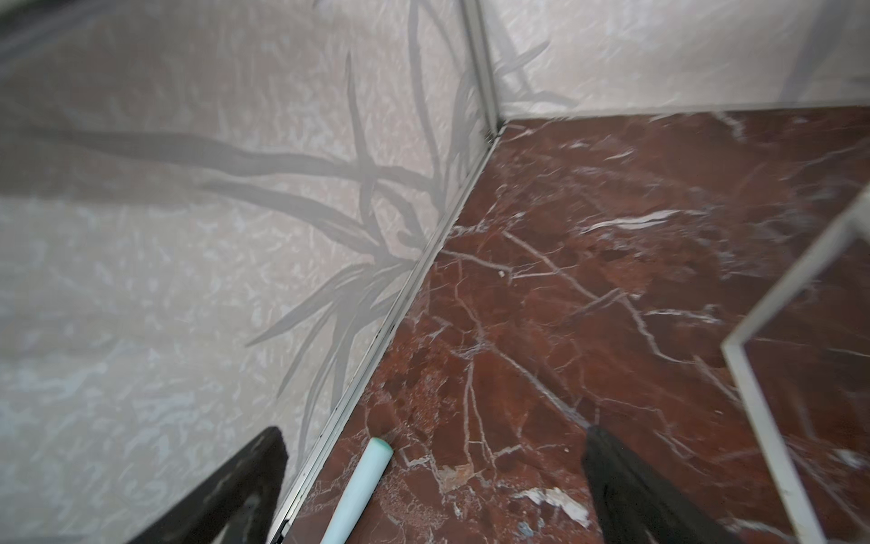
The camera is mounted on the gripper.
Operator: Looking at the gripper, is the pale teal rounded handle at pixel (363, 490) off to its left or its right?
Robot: The pale teal rounded handle at pixel (363, 490)? left.
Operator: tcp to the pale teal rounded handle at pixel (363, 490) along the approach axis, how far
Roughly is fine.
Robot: Roughly 4 in.
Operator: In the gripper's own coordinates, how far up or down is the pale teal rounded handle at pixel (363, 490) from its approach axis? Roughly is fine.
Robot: You'd move 8 in down.
